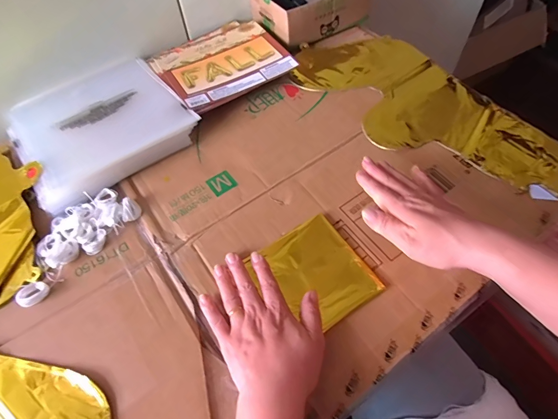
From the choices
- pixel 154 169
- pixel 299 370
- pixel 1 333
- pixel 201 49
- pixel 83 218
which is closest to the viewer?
pixel 299 370

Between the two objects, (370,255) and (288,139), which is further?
(288,139)

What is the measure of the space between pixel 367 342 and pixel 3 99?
0.689 meters

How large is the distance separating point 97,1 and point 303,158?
0.514 m

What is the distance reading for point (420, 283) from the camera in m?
0.393

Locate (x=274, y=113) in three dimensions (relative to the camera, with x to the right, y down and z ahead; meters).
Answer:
(-0.006, -0.150, 0.543)

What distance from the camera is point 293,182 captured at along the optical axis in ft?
1.522

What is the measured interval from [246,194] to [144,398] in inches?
9.91

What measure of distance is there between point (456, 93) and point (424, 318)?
0.363 metres

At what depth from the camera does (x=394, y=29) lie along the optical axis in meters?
1.129

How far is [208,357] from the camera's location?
357mm

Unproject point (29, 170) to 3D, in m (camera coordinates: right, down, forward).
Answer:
(-0.341, -0.053, 0.477)

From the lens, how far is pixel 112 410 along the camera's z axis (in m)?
0.331

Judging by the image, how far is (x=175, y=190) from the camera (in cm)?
46.9

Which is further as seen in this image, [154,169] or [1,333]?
[154,169]

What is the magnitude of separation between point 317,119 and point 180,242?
0.270m

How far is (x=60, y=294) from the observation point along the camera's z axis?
399 mm

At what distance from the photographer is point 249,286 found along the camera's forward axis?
1.226 feet

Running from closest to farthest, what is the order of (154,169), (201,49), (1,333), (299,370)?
(299,370) → (1,333) → (154,169) → (201,49)

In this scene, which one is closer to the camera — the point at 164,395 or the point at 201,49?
the point at 164,395

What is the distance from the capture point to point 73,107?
0.535m

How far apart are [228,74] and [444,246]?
16.51 inches

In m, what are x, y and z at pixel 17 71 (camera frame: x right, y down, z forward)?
(-0.455, -0.240, 0.607)
